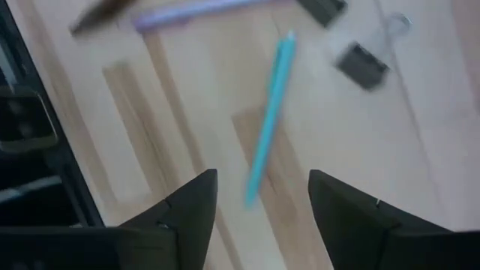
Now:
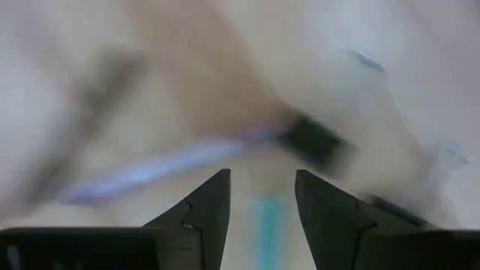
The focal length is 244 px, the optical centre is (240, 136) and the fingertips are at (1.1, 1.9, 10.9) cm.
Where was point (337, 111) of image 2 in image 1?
out of view
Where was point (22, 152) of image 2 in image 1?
out of view
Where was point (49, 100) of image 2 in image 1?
out of view
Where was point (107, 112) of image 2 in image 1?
out of view
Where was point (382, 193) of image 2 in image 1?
[361, 42]
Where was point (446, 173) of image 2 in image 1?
[394, 37]
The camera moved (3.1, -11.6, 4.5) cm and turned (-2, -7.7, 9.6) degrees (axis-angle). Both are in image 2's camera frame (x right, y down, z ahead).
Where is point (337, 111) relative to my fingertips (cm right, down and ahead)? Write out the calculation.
Same point in image 1: out of view, so can't triangulate
Depth: about 11.5 cm
Right of the camera = (x - centre x) * depth / focal length = (337 - 240) * 11.5 / 244 = 4.6 cm
Down from the camera = (y - centre y) * depth / focal length = (111 - 136) * 11.5 / 244 = -1.2 cm
From the fingertips = (right, down, depth) - fingertips = (4.6, -1.2, 11.5) - (1.1, 1.9, 10.9) = (3.5, -3.1, 0.6) cm
Between the fingers? no
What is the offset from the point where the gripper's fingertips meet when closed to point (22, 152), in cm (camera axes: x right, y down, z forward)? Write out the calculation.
Same point in image 1: out of view, so can't triangulate
Depth: about 15.5 cm
Right of the camera: about -14.1 cm
Down from the camera: about 1.0 cm
From the fingertips = (right, down, depth) - fingertips = (-14.1, 1.0, 15.5) - (1.1, 1.9, 10.9) = (-15.2, -0.9, 4.6) cm
Between the fingers? no
